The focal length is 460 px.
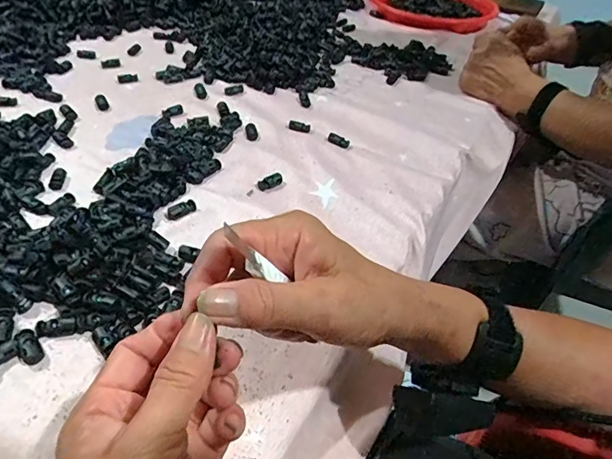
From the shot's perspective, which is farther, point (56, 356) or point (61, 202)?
point (61, 202)

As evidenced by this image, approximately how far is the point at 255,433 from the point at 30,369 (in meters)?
0.165

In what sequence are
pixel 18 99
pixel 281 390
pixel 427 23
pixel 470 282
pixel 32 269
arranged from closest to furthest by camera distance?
pixel 281 390 < pixel 32 269 < pixel 18 99 < pixel 470 282 < pixel 427 23

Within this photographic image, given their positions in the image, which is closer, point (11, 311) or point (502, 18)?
point (11, 311)

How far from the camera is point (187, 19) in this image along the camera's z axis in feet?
2.577

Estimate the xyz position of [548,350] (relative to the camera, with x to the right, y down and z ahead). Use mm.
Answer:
(160, 80, 303)

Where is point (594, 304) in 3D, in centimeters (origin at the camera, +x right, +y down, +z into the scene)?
(42.1, 11.0, 67.2)

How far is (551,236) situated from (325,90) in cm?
36.9

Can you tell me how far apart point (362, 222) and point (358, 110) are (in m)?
0.222

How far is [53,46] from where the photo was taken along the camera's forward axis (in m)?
0.674

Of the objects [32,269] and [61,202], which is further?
[61,202]

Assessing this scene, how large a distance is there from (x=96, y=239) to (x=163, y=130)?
0.651 feet

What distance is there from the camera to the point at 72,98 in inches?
22.88

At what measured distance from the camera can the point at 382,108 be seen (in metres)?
0.627

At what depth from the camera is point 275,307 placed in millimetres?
214

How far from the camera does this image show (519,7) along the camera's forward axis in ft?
3.053

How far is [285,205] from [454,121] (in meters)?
0.284

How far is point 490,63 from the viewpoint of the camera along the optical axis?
0.632 meters

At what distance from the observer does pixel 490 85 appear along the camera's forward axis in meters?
0.638

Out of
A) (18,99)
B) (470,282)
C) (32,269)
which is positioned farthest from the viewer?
(470,282)

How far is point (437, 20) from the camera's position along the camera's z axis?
2.662 feet

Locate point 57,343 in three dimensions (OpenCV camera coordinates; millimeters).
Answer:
(-183, 84, 333)

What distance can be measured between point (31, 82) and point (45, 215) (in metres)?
0.277
